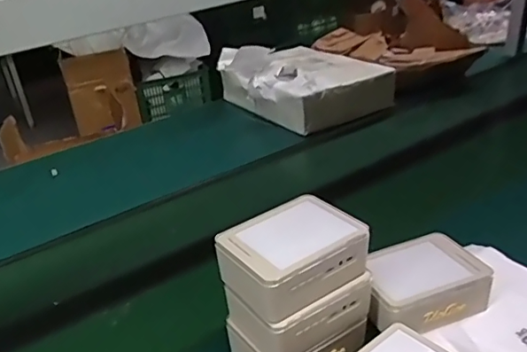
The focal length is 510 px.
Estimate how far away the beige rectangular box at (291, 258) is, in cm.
55.5
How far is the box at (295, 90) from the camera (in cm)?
131.2
